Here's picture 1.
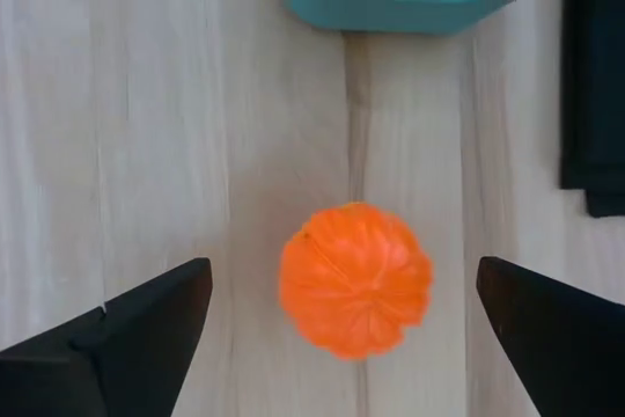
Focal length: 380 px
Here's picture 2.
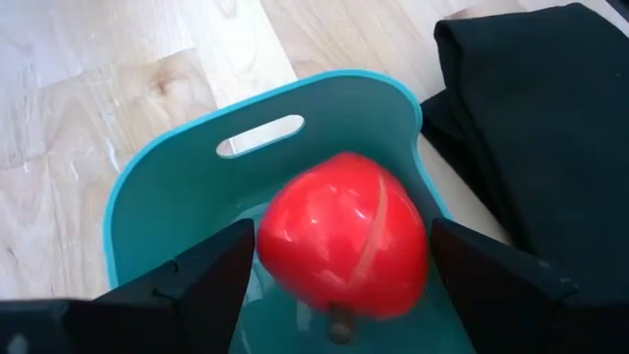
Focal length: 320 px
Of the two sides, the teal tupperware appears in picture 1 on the right.
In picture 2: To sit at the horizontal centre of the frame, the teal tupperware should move right.
